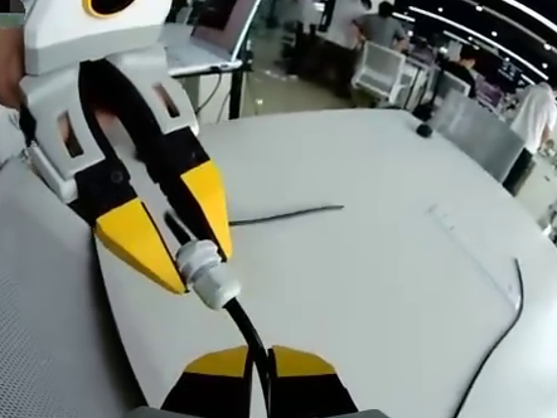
Between point (393, 142) and point (260, 23), the one closer to the camera is point (393, 142).
Between point (313, 116) and point (158, 307), the nearer to the camera turns out to be point (158, 307).
The camera sees point (393, 209) at a depth of 0.485 meters.
The estimated distance from point (260, 23) to point (403, 338) is 5.298 meters.
From the viewpoint of this photo, point (403, 338) is 0.291 meters away.
